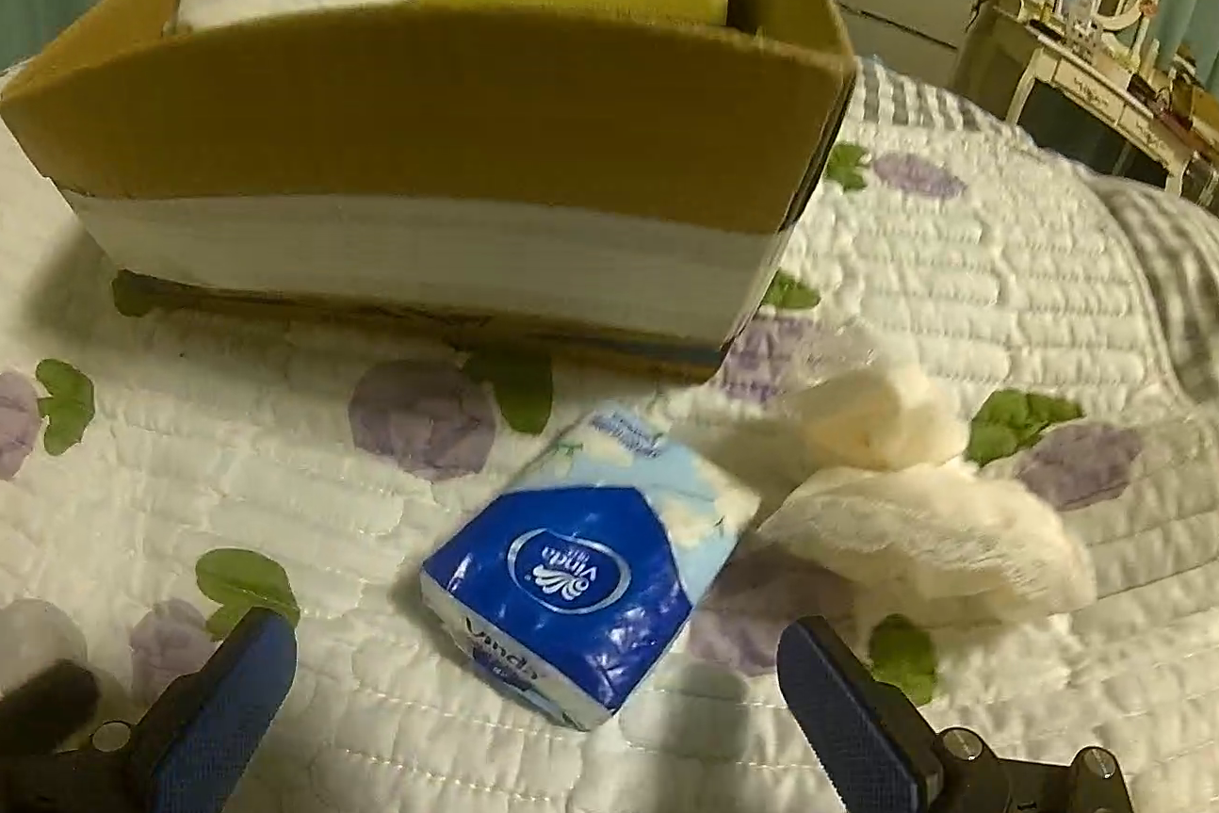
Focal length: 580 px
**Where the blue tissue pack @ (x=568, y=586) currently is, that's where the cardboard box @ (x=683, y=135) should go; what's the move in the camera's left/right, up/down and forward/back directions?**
1.9 cm left, 8.5 cm down, 2.9 cm forward

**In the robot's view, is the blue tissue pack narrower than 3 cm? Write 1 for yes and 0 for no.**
0

